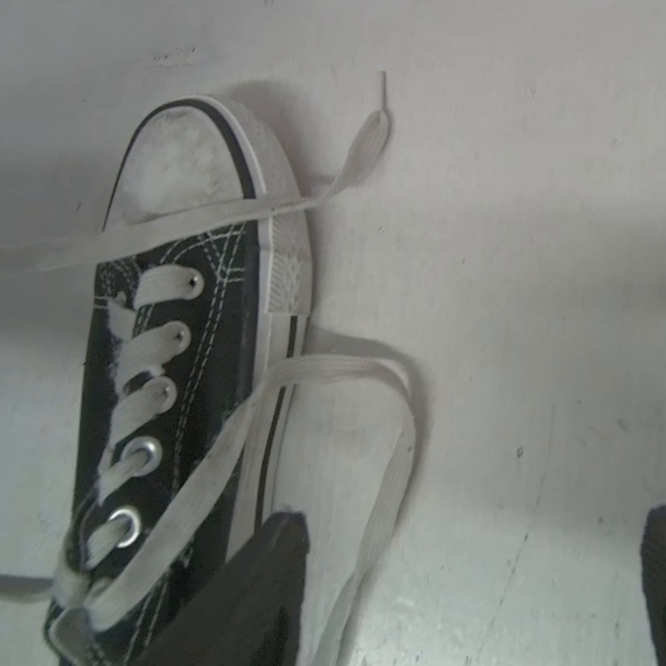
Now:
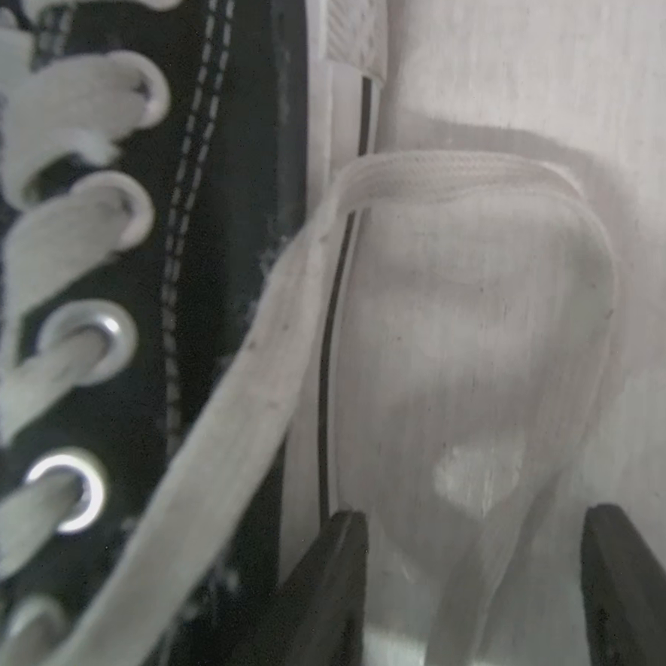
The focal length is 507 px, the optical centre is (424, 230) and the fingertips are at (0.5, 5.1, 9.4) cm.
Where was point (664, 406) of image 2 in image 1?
[448, 509]
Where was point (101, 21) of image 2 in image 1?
[164, 309]
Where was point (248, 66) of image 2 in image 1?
[229, 319]
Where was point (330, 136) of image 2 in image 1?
[269, 349]
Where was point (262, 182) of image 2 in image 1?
[229, 376]
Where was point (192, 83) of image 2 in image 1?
[202, 329]
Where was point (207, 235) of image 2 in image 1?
[200, 403]
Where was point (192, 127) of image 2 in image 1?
[200, 349]
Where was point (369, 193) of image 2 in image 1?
[289, 378]
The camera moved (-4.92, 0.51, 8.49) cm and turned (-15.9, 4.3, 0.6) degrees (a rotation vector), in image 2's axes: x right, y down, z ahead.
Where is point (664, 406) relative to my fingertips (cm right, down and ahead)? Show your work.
Match in image 1: (448, 509)
Lens distortion: small
Corrected for the turn = (448, 509) rotated by (15.9, -4.3, -0.6) degrees = (411, 346)
Shift in x = 411 - 664 = -253 px
Pixels from centre = 411 - 424 = -13 px
Depth = (focal length × move right - pixels from centre × move ahead) / shift = (507 × (-4.92) - (-13) × 8.49) / (-253) = (-2494.44 - (-110.37)) / (-253) = -2384.07 / (-253) = 9.4 cm
Right of the camera ≈ 4.4 cm
Down from the camera ≈ 3.0 cm
Offset = (right, down, depth) - fingertips = (4.4, 3.0, 9.4) - (0.5, 5.1, 9.4) = (3.9, -2.1, 0.0) cm
Would closing now pinch that exact spot? no
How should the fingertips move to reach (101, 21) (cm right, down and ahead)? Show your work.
Match in image 1: (164, 309)
Lens distortion: small, but non-square pixels can throw off triangulation
Depth by eye ≈ 7.5 cm
Right of the camera ≈ -4.8 cm
Down from the camera ≈ -2.9 cm
Offset = (right, down, depth) - fingertips = (-4.8, -2.9, 7.5) - (0.5, 5.1, 9.4) = (-5.3, -8.0, -1.9) cm
Would closing now pinch that exact spot? no
